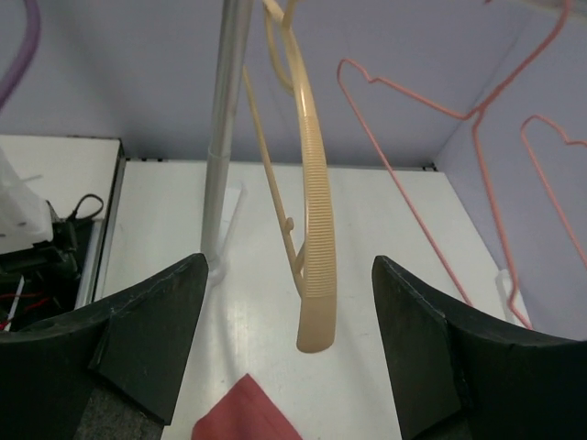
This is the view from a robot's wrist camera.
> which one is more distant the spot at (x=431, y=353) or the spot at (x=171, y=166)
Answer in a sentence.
Of the spot at (x=431, y=353) and the spot at (x=171, y=166), the one farther from the camera is the spot at (x=171, y=166).
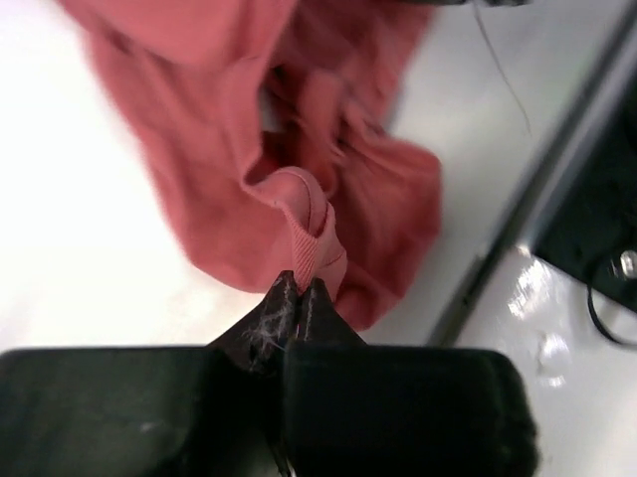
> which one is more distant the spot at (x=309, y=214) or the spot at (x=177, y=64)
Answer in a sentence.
Of the spot at (x=309, y=214) and the spot at (x=177, y=64), the one farther from the camera is the spot at (x=177, y=64).
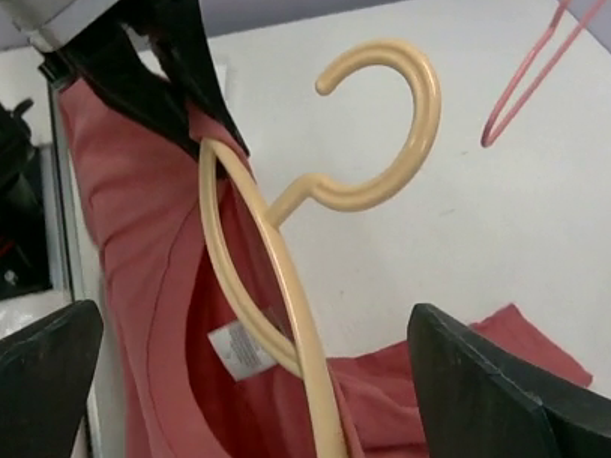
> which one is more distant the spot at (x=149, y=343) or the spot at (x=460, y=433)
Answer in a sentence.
Of the spot at (x=149, y=343) and the spot at (x=460, y=433), the one farther from the camera is the spot at (x=149, y=343).
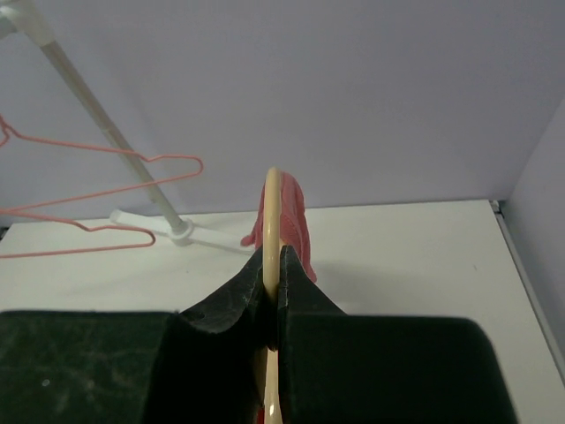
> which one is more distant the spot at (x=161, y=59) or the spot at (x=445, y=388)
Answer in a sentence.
Of the spot at (x=161, y=59) and the spot at (x=445, y=388), the one farther from the camera is the spot at (x=161, y=59).
